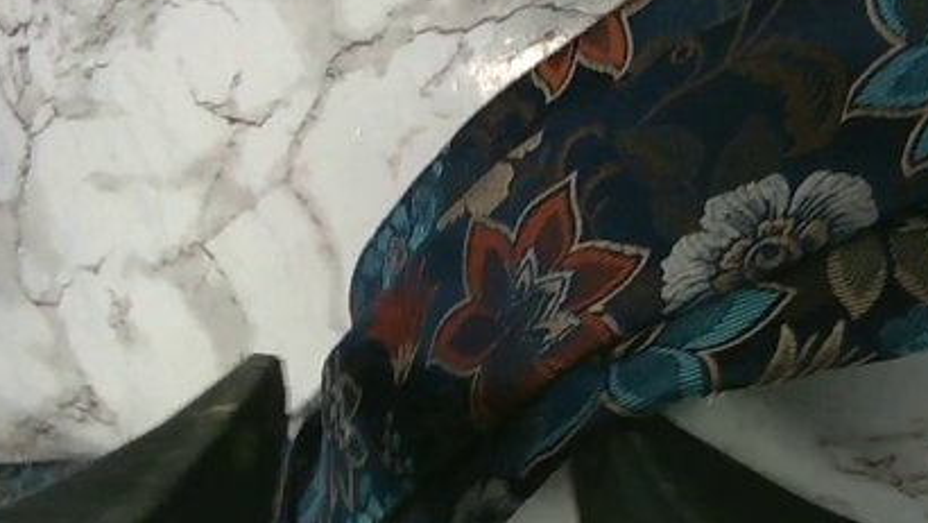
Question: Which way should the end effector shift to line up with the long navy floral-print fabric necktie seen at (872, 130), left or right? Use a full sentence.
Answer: With respect to the fingers, the long navy floral-print fabric necktie seen at (872, 130) is located on the right.

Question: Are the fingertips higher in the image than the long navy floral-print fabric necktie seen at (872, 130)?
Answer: No.

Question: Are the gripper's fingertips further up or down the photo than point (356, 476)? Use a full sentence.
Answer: The gripper's fingertips are further up in the photo.

